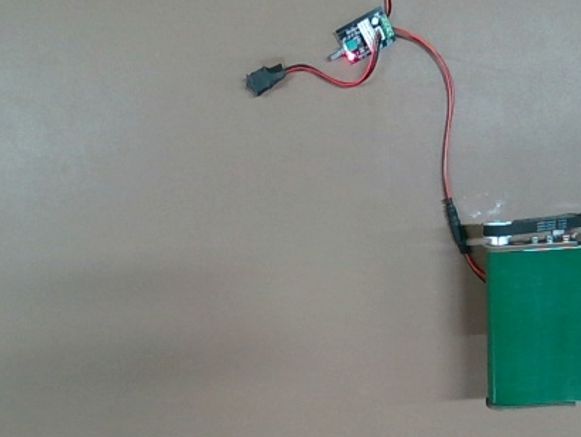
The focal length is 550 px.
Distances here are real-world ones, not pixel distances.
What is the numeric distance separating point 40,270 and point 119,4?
0.281 meters

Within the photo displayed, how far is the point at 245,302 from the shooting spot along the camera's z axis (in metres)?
0.577

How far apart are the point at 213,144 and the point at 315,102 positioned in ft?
0.361

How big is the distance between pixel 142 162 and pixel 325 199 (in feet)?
0.620

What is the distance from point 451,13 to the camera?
538mm

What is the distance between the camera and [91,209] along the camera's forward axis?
576mm

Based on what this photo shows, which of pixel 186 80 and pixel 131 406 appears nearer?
pixel 186 80

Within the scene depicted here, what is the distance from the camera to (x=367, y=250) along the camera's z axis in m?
0.564

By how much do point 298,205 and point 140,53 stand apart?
0.704ft

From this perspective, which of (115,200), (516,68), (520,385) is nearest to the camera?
(520,385)

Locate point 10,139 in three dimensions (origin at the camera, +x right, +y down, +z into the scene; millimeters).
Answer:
(-284, -79, 574)

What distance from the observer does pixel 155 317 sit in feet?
1.914

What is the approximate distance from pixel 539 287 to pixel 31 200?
1.668ft

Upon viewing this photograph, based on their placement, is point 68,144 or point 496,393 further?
point 68,144

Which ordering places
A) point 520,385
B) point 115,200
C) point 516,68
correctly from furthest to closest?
point 115,200
point 516,68
point 520,385

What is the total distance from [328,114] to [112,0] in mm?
236

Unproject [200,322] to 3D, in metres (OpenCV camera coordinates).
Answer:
(-0.095, 0.111, 0.581)

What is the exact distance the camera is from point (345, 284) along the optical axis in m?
0.569

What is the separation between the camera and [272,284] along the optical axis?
573 mm

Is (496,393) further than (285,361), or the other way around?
(285,361)

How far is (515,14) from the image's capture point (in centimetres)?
53.5

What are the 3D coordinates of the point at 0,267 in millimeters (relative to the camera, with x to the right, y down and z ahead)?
(-306, 52, 587)

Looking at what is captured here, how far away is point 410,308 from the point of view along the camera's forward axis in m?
0.567
